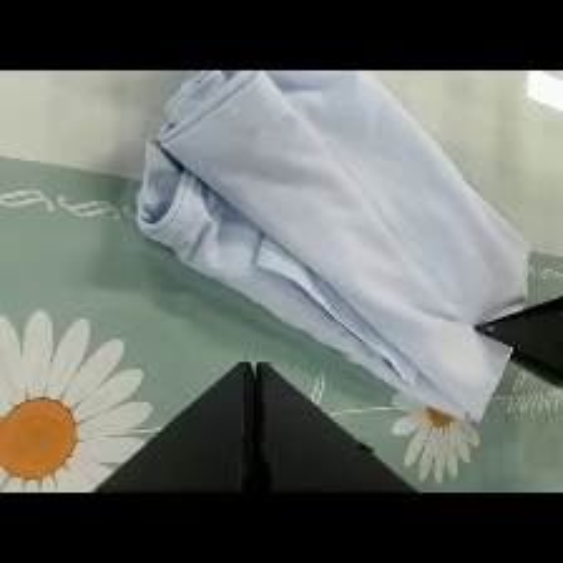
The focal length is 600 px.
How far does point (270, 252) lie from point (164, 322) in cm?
7.6

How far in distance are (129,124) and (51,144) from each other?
1.77 inches

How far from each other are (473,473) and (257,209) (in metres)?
0.30

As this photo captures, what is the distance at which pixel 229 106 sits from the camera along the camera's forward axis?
31.9cm

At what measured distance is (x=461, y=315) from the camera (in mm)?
449

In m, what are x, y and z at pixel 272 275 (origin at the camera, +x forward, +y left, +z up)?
(0.365, -0.006, 0.010)

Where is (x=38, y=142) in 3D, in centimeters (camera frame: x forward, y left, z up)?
(29.3, 10.8, 7.3)

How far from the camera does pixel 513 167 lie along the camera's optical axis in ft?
1.84

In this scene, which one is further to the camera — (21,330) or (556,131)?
(556,131)

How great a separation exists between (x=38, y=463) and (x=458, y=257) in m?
0.32

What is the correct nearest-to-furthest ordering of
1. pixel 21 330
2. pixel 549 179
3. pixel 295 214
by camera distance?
pixel 21 330, pixel 295 214, pixel 549 179

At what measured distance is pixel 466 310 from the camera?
1.489 ft

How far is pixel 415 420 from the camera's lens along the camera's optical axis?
45.3 cm

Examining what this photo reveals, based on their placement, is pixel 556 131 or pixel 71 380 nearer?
pixel 71 380

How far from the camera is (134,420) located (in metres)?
0.32

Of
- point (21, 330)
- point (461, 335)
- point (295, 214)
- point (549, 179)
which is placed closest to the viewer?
point (21, 330)

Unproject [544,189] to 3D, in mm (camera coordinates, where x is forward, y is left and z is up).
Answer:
(592, -276, 100)

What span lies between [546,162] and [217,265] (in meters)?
0.41

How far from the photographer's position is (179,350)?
1.094ft

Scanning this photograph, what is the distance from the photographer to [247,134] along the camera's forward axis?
329 millimetres

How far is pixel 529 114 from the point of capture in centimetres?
58.1

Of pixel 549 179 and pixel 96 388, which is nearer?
pixel 96 388
